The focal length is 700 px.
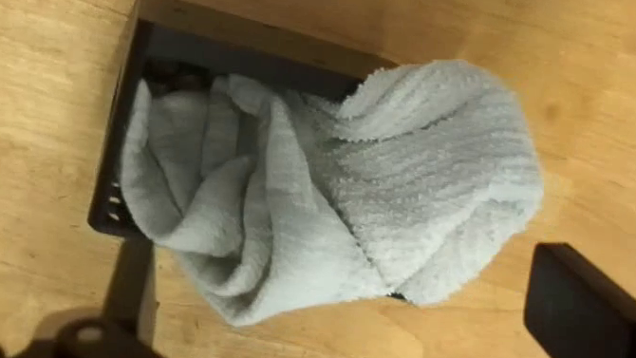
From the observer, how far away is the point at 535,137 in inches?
16.66

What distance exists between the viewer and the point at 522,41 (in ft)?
1.317

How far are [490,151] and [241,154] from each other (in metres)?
0.088

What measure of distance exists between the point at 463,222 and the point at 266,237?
0.070m

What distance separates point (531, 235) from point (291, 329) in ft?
0.508

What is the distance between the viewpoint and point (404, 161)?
0.246 metres

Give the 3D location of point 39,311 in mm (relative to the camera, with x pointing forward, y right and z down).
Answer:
(386, -161, 77)

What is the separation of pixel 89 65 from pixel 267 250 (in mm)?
175

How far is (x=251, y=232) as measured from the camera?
23.2 centimetres

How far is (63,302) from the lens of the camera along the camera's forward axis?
1.272 feet

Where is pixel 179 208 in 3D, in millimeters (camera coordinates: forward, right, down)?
(248, -50, 11)

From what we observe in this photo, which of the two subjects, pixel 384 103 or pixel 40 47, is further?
pixel 40 47

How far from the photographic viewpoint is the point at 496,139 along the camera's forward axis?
0.241m

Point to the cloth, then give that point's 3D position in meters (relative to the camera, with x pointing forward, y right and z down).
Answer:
(420, 183), at (0.244, 0.034, 0.002)

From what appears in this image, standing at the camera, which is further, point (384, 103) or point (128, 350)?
point (384, 103)

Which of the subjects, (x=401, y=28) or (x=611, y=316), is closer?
(x=611, y=316)

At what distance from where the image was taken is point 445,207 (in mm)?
243

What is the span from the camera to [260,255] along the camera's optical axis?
0.756 ft
